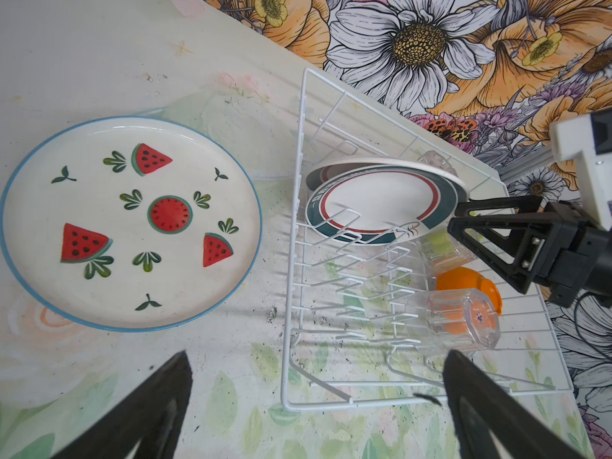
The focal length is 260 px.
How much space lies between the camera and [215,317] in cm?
28.0

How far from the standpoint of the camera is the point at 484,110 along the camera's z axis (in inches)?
24.48

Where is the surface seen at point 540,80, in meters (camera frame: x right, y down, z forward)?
(0.535, -0.316, 0.547)

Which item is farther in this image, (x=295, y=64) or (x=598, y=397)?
(x=598, y=397)

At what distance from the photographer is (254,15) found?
46.5 centimetres

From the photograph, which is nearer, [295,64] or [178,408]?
[178,408]

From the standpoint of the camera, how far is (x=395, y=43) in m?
0.492

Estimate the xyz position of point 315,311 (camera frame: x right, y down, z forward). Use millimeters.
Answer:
(13, 99, 336)

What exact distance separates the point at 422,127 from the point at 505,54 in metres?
0.216

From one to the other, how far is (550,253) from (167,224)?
345 mm

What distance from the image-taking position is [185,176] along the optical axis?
0.295 m

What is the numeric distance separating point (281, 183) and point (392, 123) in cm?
35.3

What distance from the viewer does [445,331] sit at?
1.024 feet

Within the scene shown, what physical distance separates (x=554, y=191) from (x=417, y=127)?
0.472m

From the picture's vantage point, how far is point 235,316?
0.290m

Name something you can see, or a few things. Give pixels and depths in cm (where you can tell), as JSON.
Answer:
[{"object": "watermelon plate", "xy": [130, 222], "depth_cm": 25.4}, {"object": "teal-and-red rimmed plate", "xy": [382, 203], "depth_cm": 30.8}, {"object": "clear tumbler", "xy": [461, 318]}]

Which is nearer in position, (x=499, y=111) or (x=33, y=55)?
(x=33, y=55)

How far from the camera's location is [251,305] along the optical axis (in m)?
0.301
